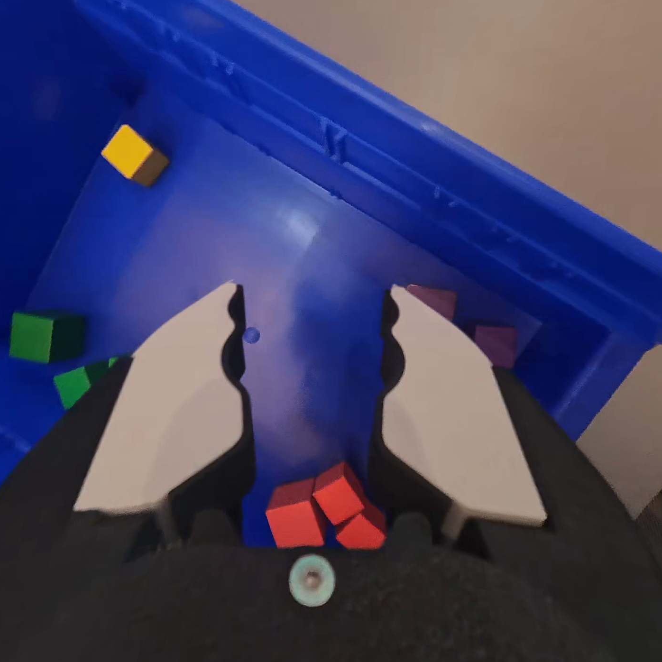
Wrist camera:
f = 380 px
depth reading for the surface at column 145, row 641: 44 millimeters
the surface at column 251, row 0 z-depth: 200 millimeters
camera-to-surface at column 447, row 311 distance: 185 millimeters
